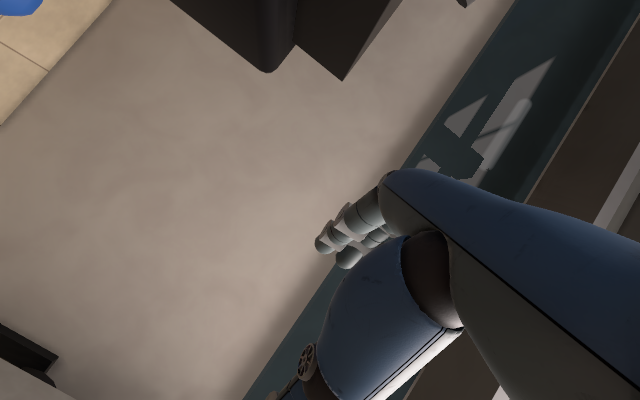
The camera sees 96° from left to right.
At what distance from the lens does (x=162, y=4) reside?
166.2 cm

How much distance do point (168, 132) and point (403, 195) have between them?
1800mm

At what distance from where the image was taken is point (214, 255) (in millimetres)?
1691

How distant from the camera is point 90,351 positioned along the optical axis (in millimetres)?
1574

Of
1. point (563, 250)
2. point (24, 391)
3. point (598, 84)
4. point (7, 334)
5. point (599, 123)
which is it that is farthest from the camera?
point (598, 84)

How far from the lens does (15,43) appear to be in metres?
1.33

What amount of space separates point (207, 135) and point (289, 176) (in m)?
0.53

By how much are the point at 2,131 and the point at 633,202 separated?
13.620 feet

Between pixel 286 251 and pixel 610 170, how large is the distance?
181.2cm

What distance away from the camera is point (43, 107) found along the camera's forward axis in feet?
5.09

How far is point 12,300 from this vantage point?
4.970ft

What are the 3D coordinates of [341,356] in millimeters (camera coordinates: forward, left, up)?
(123, -9, -66)

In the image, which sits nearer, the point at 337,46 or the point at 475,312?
the point at 475,312

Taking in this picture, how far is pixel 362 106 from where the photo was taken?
1861mm

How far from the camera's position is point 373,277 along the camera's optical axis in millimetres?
117

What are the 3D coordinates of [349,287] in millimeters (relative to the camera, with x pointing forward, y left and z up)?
(125, -13, -38)

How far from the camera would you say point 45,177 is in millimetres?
1549

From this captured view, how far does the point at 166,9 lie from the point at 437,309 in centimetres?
214.1

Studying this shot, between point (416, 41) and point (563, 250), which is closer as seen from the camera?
point (563, 250)

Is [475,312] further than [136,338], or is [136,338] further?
[136,338]

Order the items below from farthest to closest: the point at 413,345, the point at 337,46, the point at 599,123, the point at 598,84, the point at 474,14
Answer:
the point at 598,84
the point at 474,14
the point at 599,123
the point at 337,46
the point at 413,345

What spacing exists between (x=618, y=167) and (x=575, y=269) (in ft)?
6.79

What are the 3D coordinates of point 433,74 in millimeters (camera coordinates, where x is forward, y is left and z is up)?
(1950, -764, 845)
